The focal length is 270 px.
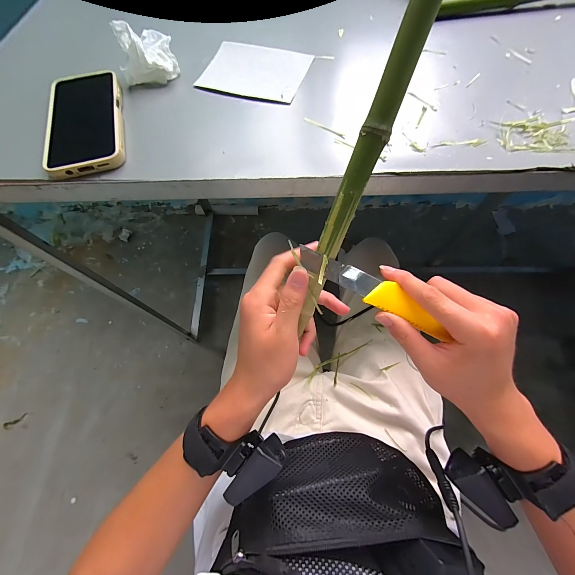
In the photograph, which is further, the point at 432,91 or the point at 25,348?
the point at 25,348

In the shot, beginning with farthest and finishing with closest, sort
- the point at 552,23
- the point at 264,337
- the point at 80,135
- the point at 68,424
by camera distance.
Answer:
the point at 68,424 → the point at 552,23 → the point at 80,135 → the point at 264,337

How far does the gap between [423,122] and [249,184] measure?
0.224 m

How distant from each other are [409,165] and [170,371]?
101.5cm

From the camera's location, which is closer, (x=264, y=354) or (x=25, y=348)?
(x=264, y=354)

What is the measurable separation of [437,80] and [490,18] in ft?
0.639

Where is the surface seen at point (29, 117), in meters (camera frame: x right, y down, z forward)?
(-0.400, -0.264, 0.421)

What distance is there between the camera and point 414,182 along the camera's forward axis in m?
0.286

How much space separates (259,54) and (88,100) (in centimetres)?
23.4

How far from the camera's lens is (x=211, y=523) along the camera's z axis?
335 millimetres

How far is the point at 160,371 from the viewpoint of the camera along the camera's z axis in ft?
3.299

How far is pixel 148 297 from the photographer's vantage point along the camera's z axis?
111.7cm

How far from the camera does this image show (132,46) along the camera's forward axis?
0.332 metres

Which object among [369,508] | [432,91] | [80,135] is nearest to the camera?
[369,508]

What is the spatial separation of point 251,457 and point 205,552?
0.185 m

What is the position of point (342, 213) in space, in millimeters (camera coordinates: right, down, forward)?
(44, -59, 216)

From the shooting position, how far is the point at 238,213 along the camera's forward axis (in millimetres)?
1232

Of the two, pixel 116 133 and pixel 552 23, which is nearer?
pixel 116 133

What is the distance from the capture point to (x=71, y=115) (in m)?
0.316

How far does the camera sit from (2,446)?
916 mm

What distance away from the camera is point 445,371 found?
228 millimetres

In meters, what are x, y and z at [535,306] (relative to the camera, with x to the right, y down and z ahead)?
(0.946, 0.071, 1.036)

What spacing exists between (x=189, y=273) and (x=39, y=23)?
0.809 metres
